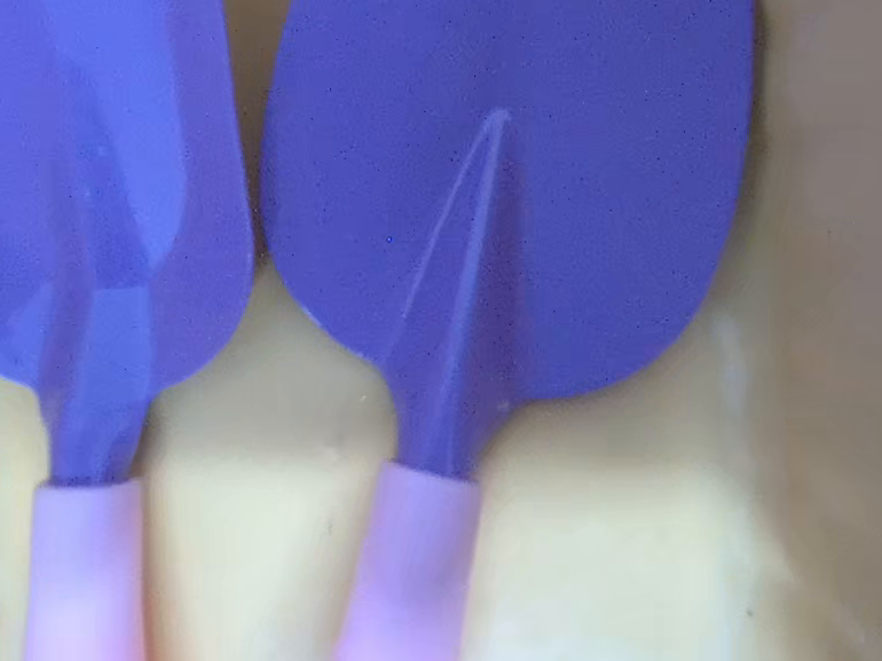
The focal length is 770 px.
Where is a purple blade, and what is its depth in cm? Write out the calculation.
Pixel: (514, 71)
Edge pixels: (294, 2), (750, 78)
Size in pixels = sqrt((750 - 294)^2 + (78 - 2)^2) = 462 px
Real size: about 6.9 cm
Distance = focal length * real size / size in pixels = 770 * 6.9 / 462 = 11.5 cm
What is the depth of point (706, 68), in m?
0.115
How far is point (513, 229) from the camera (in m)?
0.118
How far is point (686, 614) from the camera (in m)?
0.131
